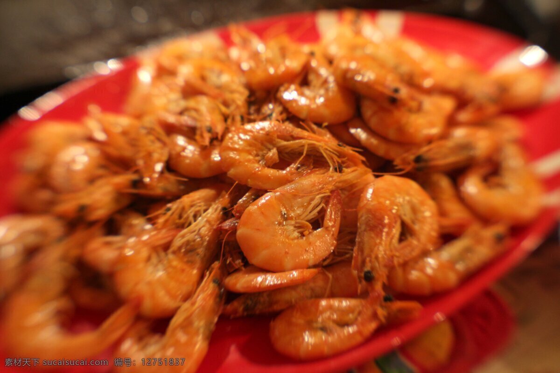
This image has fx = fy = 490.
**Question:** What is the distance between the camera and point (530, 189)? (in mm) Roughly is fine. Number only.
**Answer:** 325

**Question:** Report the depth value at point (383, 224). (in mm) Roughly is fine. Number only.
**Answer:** 253

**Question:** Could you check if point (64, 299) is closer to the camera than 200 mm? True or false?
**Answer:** False

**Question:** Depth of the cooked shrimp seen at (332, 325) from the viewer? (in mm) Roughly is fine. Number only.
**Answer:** 254

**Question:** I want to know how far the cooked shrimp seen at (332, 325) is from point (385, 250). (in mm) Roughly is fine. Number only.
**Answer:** 48

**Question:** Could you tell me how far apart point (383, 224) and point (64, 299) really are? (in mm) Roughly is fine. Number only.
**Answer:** 207

